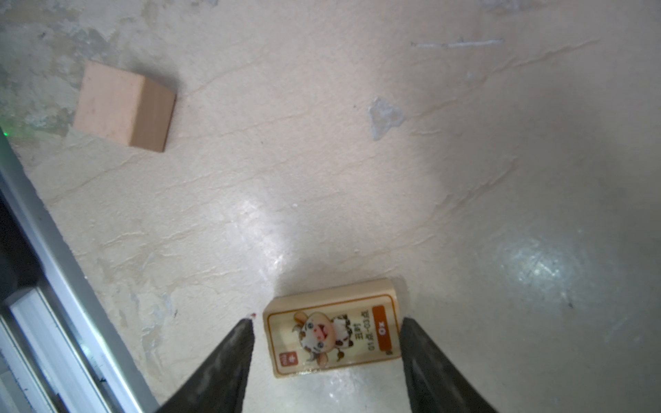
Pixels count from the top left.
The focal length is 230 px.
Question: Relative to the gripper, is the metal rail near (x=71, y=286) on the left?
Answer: yes

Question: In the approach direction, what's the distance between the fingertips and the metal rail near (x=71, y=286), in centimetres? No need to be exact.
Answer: About 4 centimetres, forward only.

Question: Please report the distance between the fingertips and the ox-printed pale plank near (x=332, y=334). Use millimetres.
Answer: Roughly 8 millimetres.

